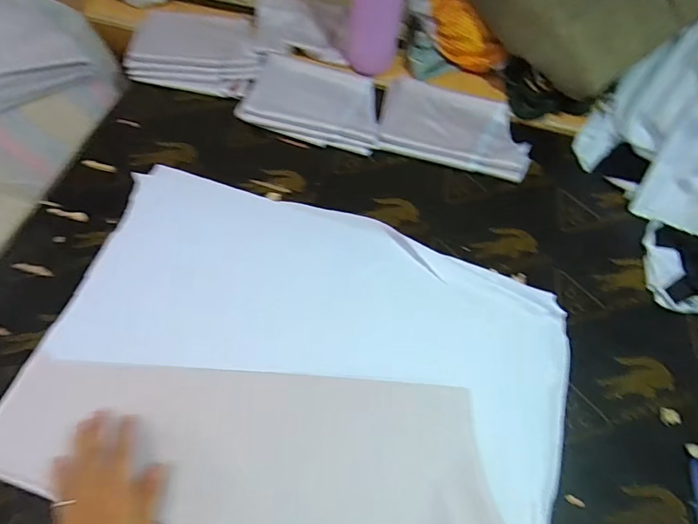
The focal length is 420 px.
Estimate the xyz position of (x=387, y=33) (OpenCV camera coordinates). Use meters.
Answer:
(0.069, -0.416, 0.764)

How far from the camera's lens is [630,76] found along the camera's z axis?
0.733 m

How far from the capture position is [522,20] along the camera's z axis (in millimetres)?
710

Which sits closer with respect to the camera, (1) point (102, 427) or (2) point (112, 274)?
(1) point (102, 427)

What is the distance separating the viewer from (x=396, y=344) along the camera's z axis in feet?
1.885

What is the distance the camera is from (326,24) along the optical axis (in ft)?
2.740

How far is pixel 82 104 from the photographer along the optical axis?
76.0 centimetres

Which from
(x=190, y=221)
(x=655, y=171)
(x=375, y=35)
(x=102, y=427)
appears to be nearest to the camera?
(x=102, y=427)

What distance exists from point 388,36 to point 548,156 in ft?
1.210

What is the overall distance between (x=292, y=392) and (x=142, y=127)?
1.697ft

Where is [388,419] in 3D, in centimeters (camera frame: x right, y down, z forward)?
(5.2, 20.7, 55.2)

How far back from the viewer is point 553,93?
2.458ft

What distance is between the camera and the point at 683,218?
2.231 ft

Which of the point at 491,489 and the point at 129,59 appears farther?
the point at 129,59

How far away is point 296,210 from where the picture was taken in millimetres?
648

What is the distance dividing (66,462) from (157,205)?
356mm

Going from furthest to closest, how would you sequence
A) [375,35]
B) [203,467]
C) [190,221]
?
[375,35]
[190,221]
[203,467]

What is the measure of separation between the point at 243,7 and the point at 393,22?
338mm

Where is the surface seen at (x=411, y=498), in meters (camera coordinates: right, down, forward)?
(0.076, 0.287, 0.510)

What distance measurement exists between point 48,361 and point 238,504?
303 mm

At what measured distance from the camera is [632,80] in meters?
0.733

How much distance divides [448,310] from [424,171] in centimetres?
26.6
